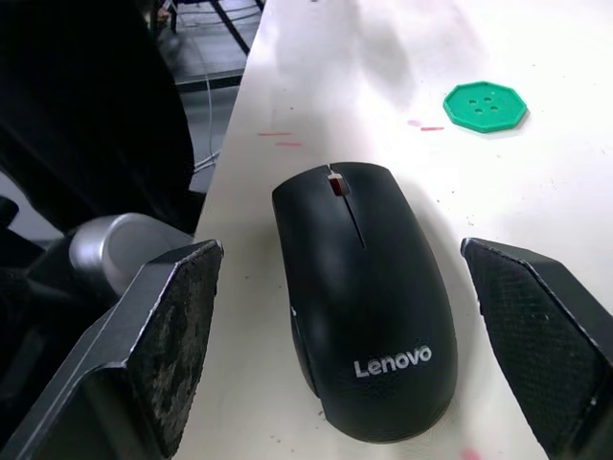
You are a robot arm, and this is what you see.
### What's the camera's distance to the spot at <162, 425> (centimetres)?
Around 6.3 centimetres.

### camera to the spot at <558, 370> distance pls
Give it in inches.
About 2.5 inches from the camera.

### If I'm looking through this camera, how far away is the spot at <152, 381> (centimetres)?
Roughly 6.1 centimetres from the viewpoint.

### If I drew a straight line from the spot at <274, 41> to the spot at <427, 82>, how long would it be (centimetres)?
Just about 14.0 centimetres.

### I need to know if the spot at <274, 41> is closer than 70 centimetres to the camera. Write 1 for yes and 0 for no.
1

